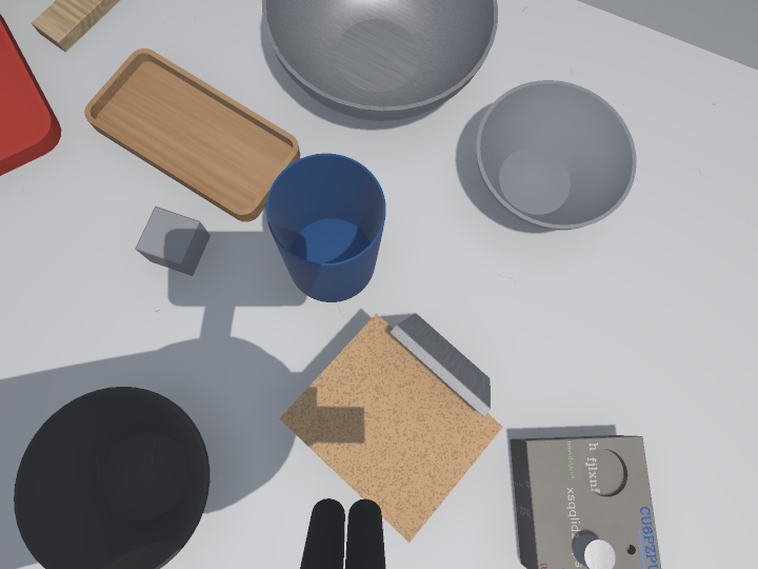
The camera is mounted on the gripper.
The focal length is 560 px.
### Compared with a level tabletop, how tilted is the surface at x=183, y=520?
64 deg

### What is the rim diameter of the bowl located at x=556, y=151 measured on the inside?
4.2 in

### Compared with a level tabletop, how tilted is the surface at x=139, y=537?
62 deg

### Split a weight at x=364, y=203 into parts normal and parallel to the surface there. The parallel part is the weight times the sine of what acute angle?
89 deg

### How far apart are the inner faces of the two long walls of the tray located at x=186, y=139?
2.6 in

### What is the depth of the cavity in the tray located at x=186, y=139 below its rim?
0.4 in

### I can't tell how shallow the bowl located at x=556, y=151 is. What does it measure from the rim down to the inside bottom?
1.9 in

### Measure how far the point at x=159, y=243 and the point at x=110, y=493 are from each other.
6.6 in

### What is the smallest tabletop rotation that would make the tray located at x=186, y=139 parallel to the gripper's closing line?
31 deg

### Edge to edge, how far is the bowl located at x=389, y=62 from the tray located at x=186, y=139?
1.3 in

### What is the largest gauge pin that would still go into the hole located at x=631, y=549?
0.2 in

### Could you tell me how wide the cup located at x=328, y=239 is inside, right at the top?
2.6 in

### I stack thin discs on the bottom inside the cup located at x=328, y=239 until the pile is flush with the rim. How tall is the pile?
3.9 in

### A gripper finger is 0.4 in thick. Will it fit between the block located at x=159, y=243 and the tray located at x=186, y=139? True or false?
true

